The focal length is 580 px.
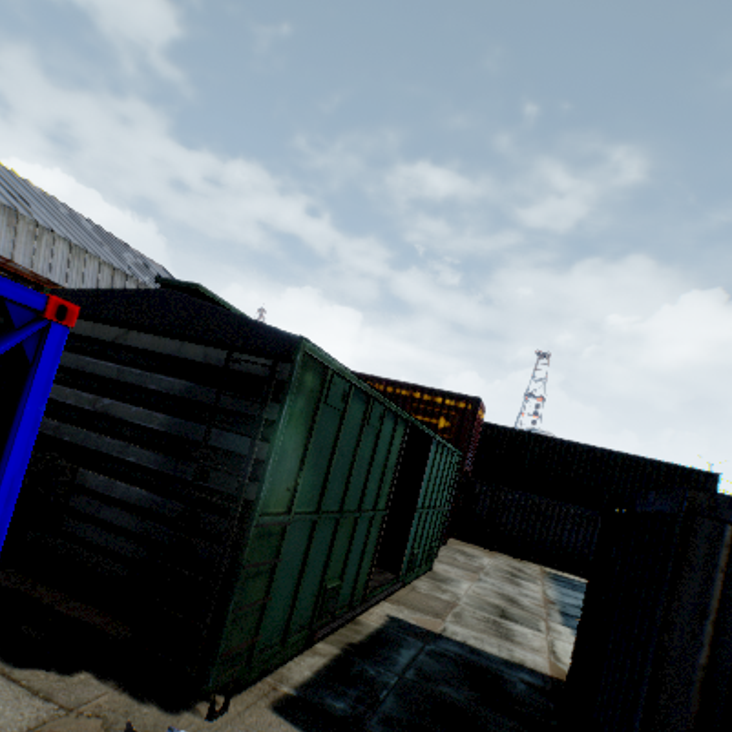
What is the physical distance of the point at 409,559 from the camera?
12.8 meters

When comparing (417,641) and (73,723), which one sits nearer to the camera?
(73,723)

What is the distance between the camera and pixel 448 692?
7456mm

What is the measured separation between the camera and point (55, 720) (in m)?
4.23

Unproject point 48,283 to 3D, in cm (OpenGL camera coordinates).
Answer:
(-464, 117, -811)

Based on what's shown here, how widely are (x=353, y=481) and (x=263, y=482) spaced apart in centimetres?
285

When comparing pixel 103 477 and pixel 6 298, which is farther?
pixel 103 477

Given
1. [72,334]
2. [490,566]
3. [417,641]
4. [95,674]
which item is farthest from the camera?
[490,566]

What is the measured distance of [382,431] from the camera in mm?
8648

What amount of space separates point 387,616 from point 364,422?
471 cm

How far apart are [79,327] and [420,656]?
665cm

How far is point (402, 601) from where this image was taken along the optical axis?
11.9 meters

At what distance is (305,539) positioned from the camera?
645 centimetres

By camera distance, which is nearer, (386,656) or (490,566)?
(386,656)

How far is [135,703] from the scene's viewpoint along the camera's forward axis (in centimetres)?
484

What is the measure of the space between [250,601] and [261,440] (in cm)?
157

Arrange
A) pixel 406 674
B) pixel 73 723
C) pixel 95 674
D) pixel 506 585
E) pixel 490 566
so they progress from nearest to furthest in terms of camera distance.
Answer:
pixel 73 723 < pixel 95 674 < pixel 406 674 < pixel 506 585 < pixel 490 566

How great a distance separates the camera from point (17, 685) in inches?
178

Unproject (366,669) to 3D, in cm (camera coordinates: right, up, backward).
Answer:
(-3, -393, -741)

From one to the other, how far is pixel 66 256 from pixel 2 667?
37426mm

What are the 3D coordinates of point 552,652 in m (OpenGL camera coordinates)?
(3.45, -5.45, -11.25)

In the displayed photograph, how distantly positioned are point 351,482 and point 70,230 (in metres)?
40.8

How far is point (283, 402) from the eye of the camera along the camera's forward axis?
16.9 feet
